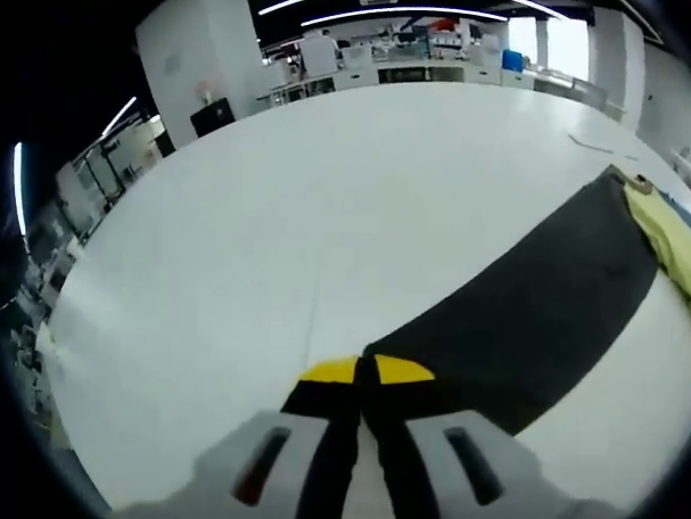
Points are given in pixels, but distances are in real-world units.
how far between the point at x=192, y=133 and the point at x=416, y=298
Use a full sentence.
The distance separating the point at x=192, y=133 and the point at x=416, y=298 is roughly 252.6 centimeters.
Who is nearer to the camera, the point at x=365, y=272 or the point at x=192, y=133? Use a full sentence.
Comparing the point at x=365, y=272 and the point at x=192, y=133, the smaller distance from the camera belongs to the point at x=365, y=272.
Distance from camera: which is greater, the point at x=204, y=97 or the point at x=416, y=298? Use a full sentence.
From the camera's viewpoint, the farther of the point at x=204, y=97 and the point at x=416, y=298 is the point at x=204, y=97.
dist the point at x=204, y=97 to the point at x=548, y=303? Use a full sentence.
The segment joining the point at x=204, y=97 and the point at x=548, y=303 has a length of 244.9 centimeters.
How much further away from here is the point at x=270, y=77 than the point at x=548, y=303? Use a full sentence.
Seen from the camera, the point at x=270, y=77 lies further off than the point at x=548, y=303 by about 155.5 centimeters.
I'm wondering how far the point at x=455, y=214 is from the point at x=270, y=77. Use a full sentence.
From the point at x=270, y=77 to the point at x=455, y=214 it is 233.0 centimeters.
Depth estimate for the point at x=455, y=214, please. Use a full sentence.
The point at x=455, y=214 lies at roughly 18.8 centimeters from the camera.
